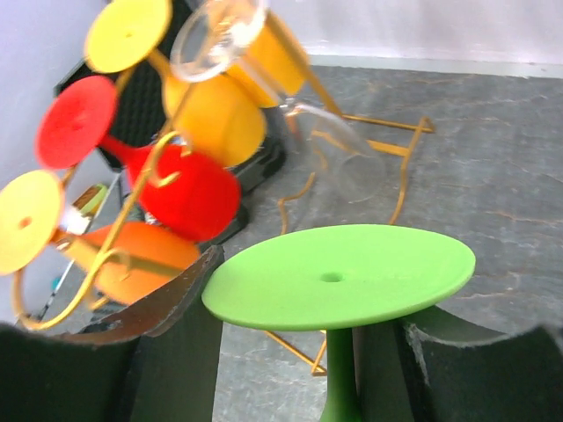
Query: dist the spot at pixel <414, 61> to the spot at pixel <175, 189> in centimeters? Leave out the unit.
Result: 41.7
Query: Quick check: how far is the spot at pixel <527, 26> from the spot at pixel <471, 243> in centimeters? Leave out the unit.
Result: 26.0
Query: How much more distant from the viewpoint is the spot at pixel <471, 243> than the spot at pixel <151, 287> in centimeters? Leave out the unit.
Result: 8.7
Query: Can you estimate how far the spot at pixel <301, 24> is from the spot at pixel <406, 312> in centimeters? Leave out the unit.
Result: 64.6
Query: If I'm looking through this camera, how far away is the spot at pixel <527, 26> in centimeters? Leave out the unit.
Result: 43.3
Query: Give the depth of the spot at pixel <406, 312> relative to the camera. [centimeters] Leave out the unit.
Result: 8.3
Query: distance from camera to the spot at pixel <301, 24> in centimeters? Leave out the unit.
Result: 63.5
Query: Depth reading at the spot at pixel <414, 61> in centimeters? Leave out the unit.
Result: 55.7
